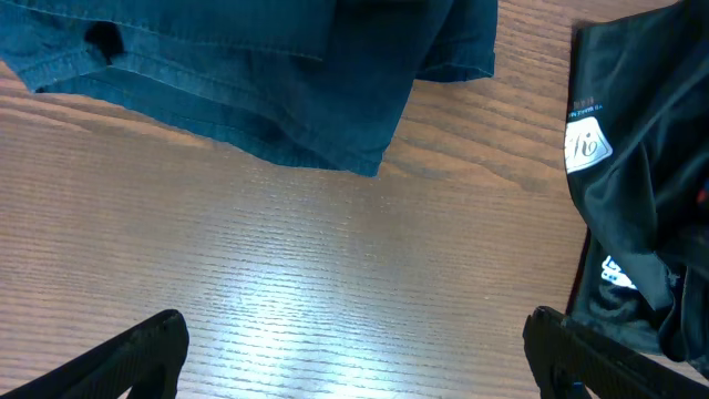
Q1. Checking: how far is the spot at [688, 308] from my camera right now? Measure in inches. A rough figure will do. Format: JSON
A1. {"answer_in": 11}

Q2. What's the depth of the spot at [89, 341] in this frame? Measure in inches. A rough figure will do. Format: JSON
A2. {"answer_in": 9}

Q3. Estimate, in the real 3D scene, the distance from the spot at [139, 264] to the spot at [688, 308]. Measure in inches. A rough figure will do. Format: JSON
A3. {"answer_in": 16}

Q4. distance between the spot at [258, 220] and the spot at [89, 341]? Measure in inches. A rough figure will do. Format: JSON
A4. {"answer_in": 6}

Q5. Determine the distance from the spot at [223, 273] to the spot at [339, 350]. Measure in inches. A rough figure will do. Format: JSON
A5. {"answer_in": 4}

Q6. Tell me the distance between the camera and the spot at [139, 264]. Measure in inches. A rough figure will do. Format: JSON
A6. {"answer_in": 9}

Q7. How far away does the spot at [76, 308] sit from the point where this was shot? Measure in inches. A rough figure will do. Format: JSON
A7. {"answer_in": 9}

